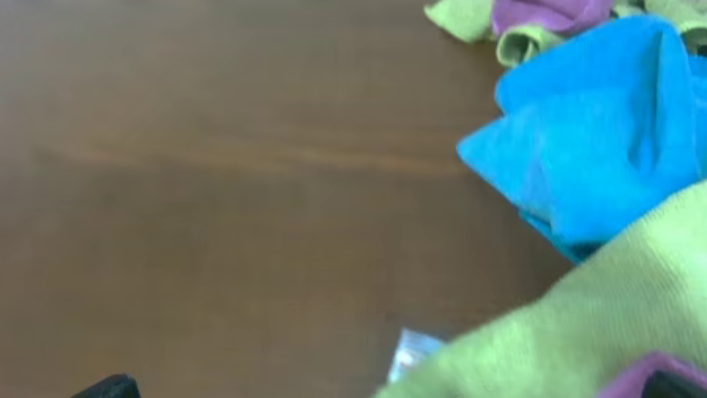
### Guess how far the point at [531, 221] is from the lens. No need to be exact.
~29 cm.

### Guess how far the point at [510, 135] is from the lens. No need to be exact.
~29 cm.

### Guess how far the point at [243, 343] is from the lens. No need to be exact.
~26 cm.

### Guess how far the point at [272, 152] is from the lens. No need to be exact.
~36 cm.

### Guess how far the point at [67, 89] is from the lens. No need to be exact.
~43 cm.

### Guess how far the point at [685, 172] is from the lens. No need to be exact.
~25 cm.

